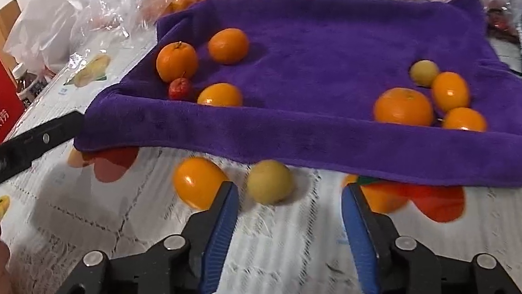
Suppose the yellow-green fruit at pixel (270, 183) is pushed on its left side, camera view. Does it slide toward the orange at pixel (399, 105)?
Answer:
yes
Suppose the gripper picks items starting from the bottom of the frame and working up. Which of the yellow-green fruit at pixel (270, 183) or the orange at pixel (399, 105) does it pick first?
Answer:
the yellow-green fruit
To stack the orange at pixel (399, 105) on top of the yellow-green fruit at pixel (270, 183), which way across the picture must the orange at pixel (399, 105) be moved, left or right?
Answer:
left
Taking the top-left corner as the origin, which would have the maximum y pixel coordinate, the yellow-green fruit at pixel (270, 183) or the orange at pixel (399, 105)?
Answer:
the yellow-green fruit
